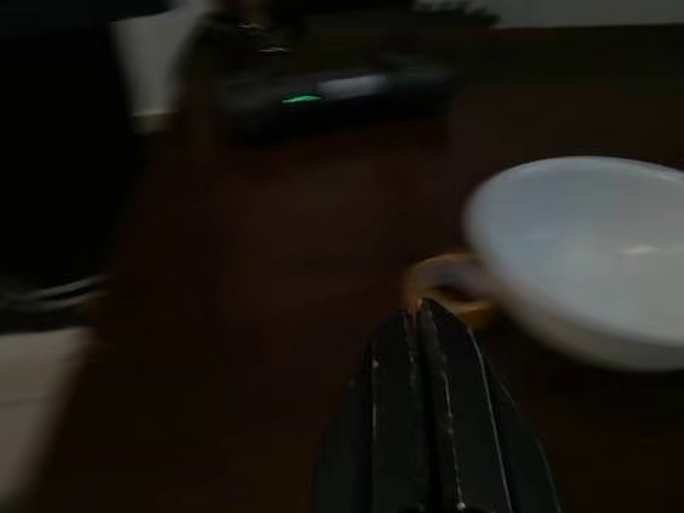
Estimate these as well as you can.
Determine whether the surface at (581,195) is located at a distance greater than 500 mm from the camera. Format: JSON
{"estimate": false}

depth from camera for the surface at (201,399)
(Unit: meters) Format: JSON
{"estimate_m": 0.244}

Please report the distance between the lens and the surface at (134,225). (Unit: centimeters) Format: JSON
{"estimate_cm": 34.9}

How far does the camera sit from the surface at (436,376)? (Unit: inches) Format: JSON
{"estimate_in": 3.2}

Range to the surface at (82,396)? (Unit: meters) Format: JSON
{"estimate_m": 0.248}

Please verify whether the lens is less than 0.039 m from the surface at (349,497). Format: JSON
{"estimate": false}

